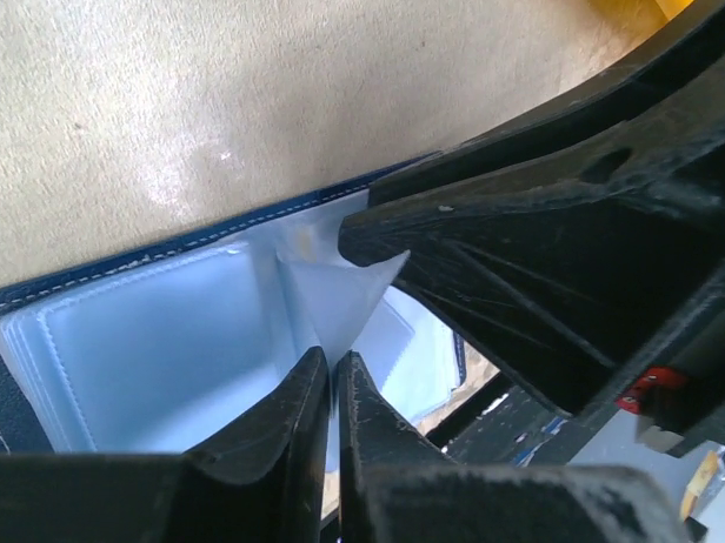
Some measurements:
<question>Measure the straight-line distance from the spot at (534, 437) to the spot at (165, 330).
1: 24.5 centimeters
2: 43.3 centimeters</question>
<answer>1: 24.5 centimeters</answer>
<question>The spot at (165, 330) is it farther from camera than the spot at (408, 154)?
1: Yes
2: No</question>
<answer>2: No</answer>
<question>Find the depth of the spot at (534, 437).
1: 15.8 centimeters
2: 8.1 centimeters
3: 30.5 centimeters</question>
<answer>3: 30.5 centimeters</answer>
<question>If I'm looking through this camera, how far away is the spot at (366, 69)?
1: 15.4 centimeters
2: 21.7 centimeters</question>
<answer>1: 15.4 centimeters</answer>
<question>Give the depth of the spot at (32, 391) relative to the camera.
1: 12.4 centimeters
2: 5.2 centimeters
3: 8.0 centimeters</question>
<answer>1: 12.4 centimeters</answer>
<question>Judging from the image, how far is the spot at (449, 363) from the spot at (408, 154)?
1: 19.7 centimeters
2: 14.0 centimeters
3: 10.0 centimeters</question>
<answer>3: 10.0 centimeters</answer>
